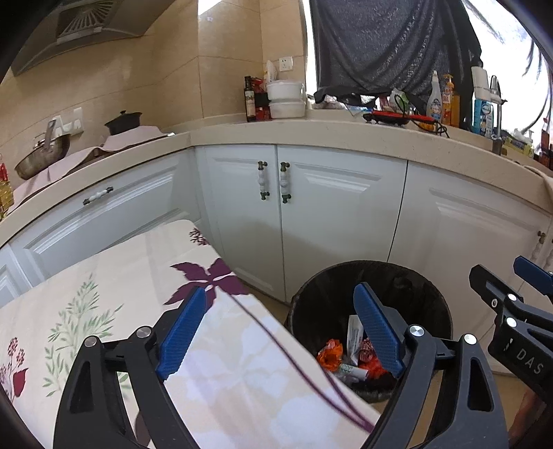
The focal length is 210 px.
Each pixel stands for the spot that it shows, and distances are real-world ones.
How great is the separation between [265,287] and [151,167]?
26.53 inches

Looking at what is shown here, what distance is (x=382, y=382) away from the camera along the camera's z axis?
26.9cm

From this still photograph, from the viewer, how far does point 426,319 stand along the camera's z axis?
295 mm

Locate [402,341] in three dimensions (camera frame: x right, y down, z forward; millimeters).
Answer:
(48, 43, 65)

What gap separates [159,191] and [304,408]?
30.60 inches

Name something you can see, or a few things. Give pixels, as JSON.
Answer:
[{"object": "metal pan", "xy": [41, 155]}]

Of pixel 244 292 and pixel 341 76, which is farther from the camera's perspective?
pixel 341 76

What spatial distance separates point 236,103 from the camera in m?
0.898

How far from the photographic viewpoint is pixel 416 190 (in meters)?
0.385

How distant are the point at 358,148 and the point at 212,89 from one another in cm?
76.0

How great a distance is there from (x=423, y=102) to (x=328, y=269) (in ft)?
2.915

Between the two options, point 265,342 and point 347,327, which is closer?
point 265,342

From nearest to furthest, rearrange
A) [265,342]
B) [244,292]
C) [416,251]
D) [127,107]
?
[265,342], [244,292], [416,251], [127,107]

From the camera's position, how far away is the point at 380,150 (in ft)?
1.220

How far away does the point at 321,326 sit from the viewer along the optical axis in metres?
0.358

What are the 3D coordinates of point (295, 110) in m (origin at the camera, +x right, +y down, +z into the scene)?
(0.076, -0.574, 0.879)

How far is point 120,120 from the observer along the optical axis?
0.634 meters

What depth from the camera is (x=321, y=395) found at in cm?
13.8
